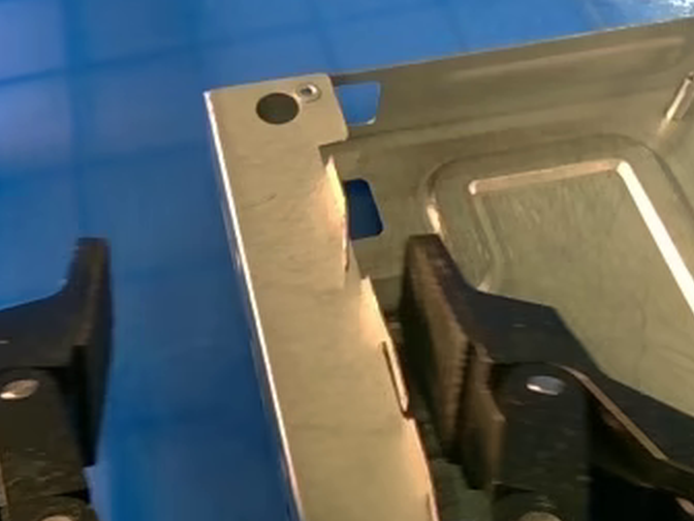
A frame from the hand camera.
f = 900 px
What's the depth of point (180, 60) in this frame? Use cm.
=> 22.6 cm
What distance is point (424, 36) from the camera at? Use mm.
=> 232 mm
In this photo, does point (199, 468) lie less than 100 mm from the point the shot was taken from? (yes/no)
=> No
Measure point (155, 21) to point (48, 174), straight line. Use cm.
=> 5.5 cm
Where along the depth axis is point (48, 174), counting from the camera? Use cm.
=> 20.6 cm
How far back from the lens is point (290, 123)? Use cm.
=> 17.9 cm
